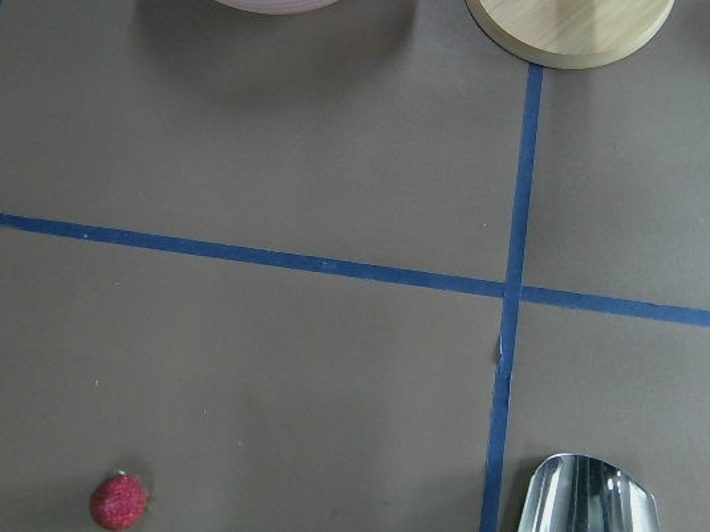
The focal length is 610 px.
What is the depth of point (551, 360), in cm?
39.0
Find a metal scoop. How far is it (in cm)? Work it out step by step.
Position in the image: (577, 492)
Edges: (528, 492), (649, 492)
Size in the image = 649 - 528 = 121 px
Real size ~ 7.2 cm
Depth = focal length * real size / size in the image = 610 * 7.2 / 121 = 36.3 cm
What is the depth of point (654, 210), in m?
0.41
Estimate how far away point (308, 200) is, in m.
0.42
